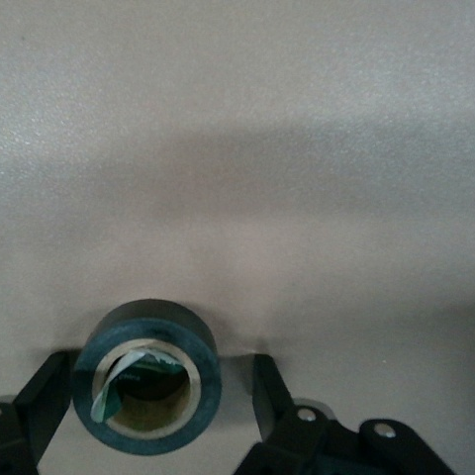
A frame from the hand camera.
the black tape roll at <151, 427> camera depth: 13.0 centimetres
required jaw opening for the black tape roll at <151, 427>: 4.9 centimetres
